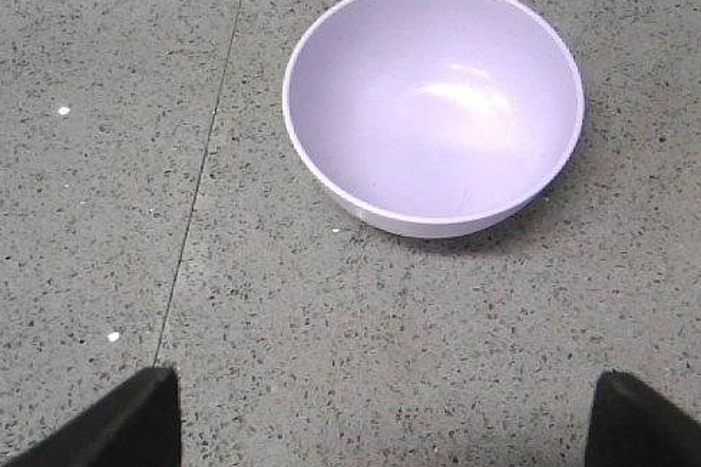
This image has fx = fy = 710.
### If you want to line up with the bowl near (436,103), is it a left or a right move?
My answer: right.

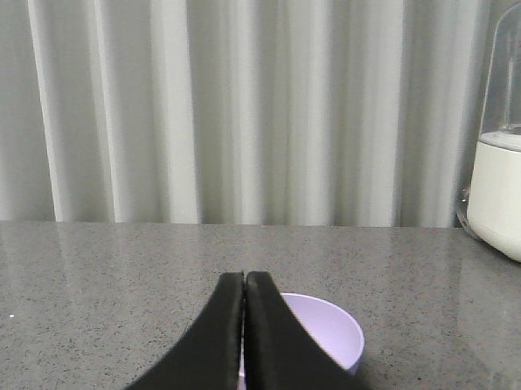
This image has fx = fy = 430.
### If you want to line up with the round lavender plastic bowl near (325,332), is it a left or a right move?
My answer: right.

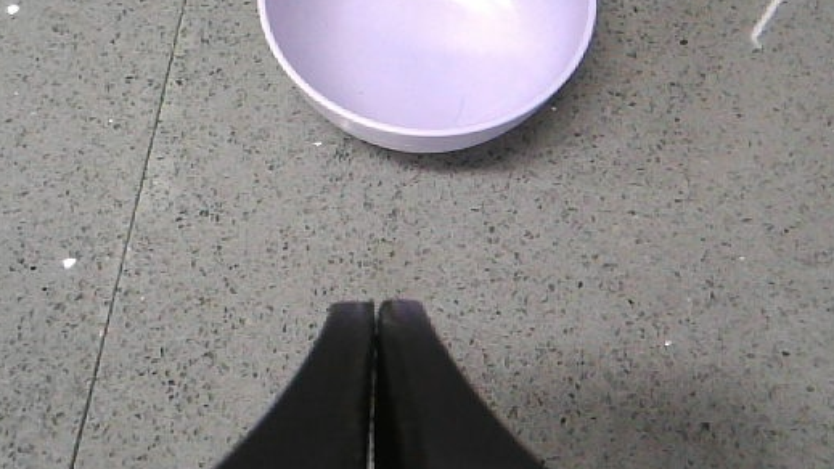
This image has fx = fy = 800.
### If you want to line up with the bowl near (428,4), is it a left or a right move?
My answer: right.

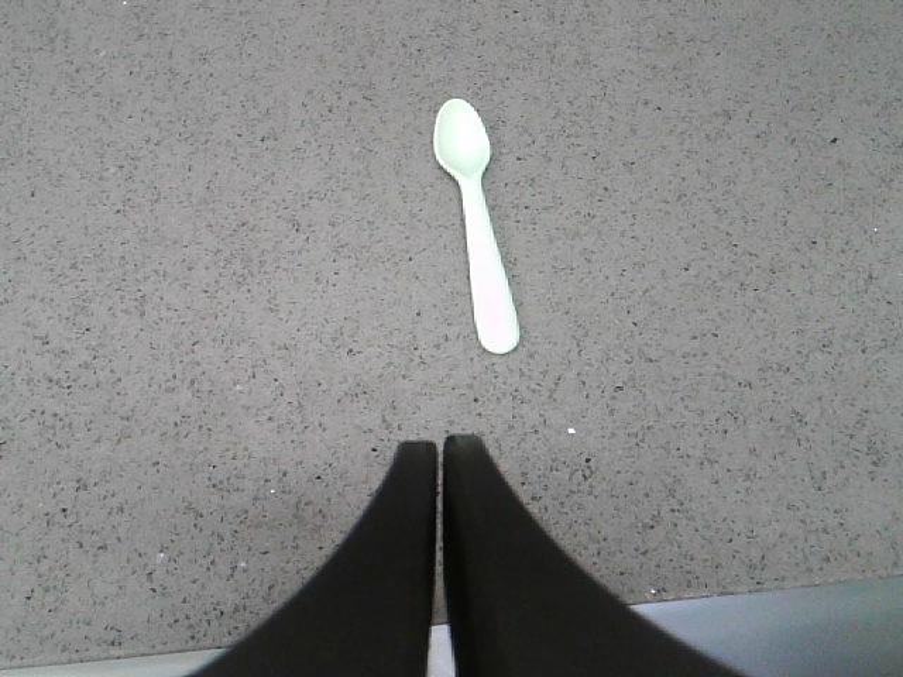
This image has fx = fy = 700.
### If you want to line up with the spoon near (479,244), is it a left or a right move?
My answer: right.

